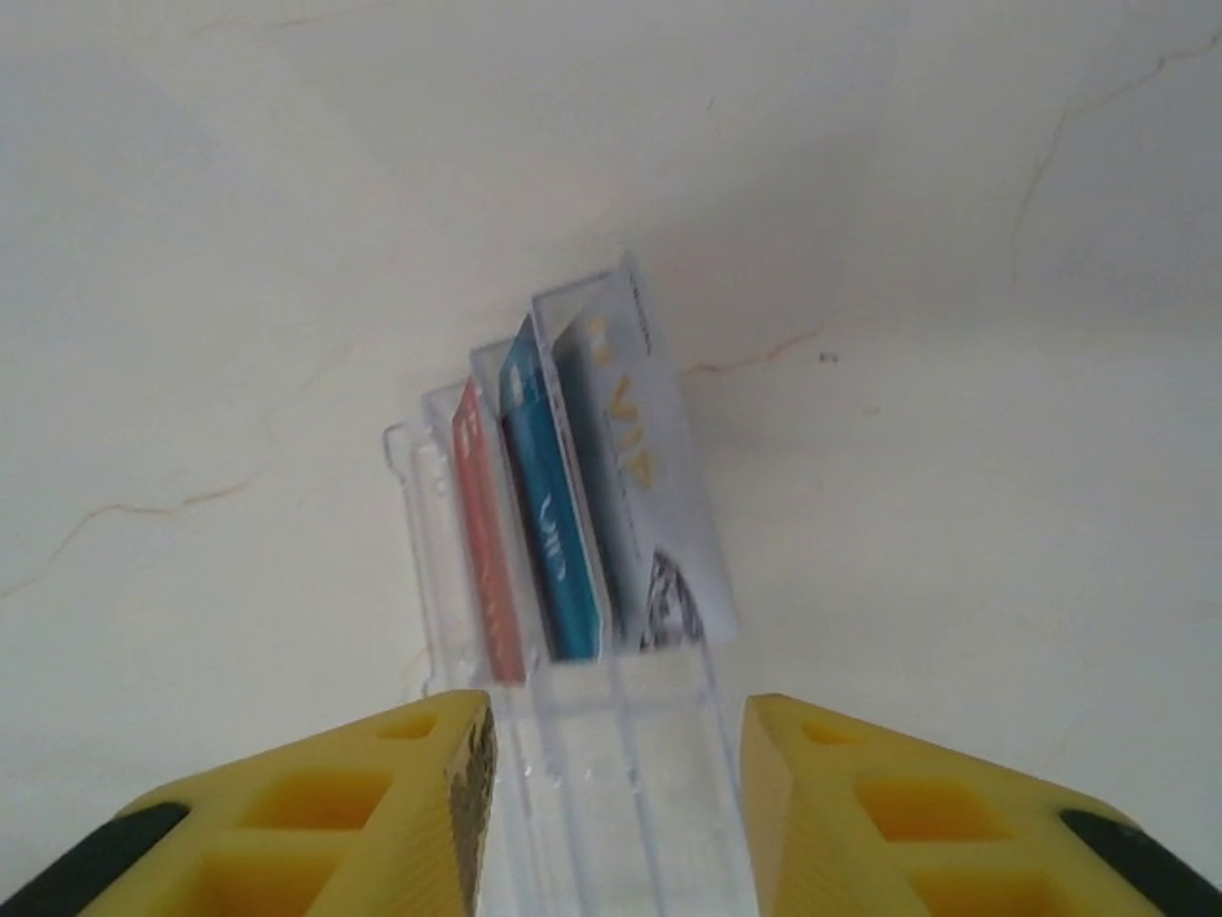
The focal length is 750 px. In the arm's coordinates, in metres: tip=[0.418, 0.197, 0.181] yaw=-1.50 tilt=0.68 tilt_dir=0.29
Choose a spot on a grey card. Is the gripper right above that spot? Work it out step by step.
Grey card: at (640, 478)
Spot straight below the gripper: (699, 654)
Error right in the picture ≈ -0.006 m
Error up in the picture ≈ 0.044 m
Picture right, in the arm's axes = (cos(yaw), sin(yaw)) = (cos(-1.50), sin(-1.50)) = (0.071, -0.997)
Picture up, in the arm's axes = (-sin(yaw), cos(yaw)) = (0.997, 0.071)
Move = error right × picture right + error up × picture up = -0.006 × (0.071, -0.997) + 0.044 × (0.997, 0.071) = (0.043, 0.009) m
Goal = tip + move = (0.418, 0.197) + (0.043, 0.009) = (0.461, 0.206) m
Length of the move = √(0.043² + 0.009²) = 0.044 m
Lined up (within 0.02 m)? 0.044 ≥ 0.02, so no
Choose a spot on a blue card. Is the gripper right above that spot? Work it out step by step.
Blue card: at (554, 535)
Spot straight below the gripper: (699, 654)
Error right in the picture ≈ -0.031 m
Error up in the picture ≈ 0.032 m
Picture right, in the arm's axes = (cos(yaw), sin(yaw)) = (cos(-1.50), sin(-1.50)) = (0.071, -0.997)
Picture up, in the arm's axes = (-sin(yaw), cos(yaw)) = (0.997, 0.071)
Move = error right × picture right + error up × picture up = -0.031 × (0.071, -0.997) + 0.032 × (0.997, 0.071) = (0.030, 0.033) m
Goal = tip + move = (0.418, 0.197) + (0.030, 0.033) = (0.448, 0.230) m
Length of the move = √(0.030² + 0.033²) = 0.045 m
Lined up (within 0.02 m)? 0.045 ≥ 0.02, so no
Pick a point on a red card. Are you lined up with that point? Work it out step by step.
Red card: at (485, 574)
Spot straight below the gripper: (699, 654)
Error right in the picture ≈ -0.061 m
Error up in the picture ≈ 0.024 m
Picture right, in the arm's axes = (cos(yaw), sin(yaw)) = (cos(-1.50), sin(-1.50)) = (0.071, -0.997)
Picture up, in the arm's axes = (-sin(yaw), cos(yaw)) = (0.997, 0.071)
Move = error right × picture right + error up × picture up = -0.061 × (0.071, -0.997) + 0.024 × (0.997, 0.071) = (0.020, 0.063) m
Goal = tip + move = (0.418, 0.197) + (0.020, 0.063) = (0.438, 0.260) m
Length of the move = √(0.020² + 0.063²) = 0.066 m
Lined up (within 0.02 m)? 0.066 ≥ 0.02, so no
